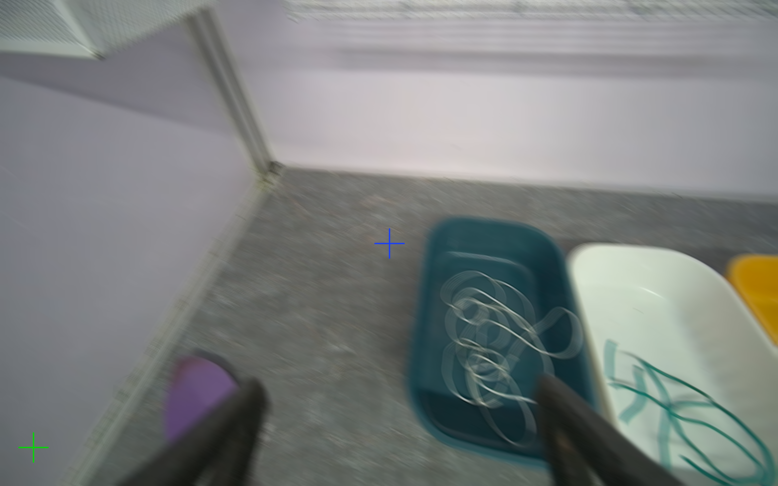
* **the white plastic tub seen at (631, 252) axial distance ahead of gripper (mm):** 224
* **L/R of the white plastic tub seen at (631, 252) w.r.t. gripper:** right
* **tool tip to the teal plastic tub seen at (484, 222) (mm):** 303
